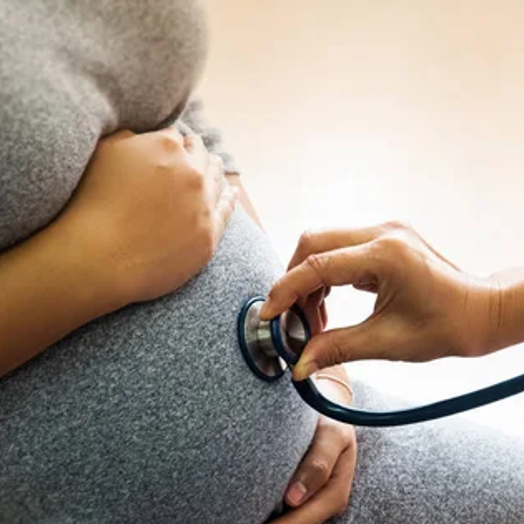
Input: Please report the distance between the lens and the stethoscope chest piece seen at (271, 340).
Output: Estimated at 71.3 cm.
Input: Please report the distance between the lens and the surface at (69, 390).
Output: Estimated at 66.9 cm.
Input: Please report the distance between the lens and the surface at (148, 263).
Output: Estimated at 67.7 cm.
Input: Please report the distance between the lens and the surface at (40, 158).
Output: Estimated at 64.1 cm.
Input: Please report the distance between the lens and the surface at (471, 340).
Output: Estimated at 74.4 cm.
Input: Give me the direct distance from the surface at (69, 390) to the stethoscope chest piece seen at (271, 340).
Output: Around 11.4 cm.
